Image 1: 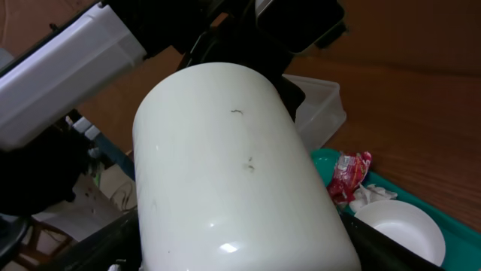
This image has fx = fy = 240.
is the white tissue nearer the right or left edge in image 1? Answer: right
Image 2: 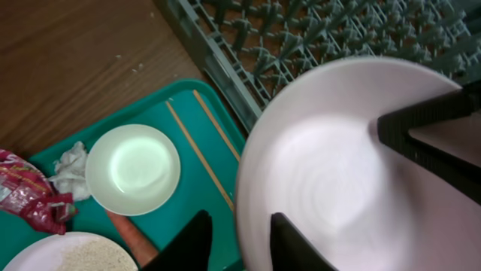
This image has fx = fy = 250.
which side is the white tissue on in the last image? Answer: left
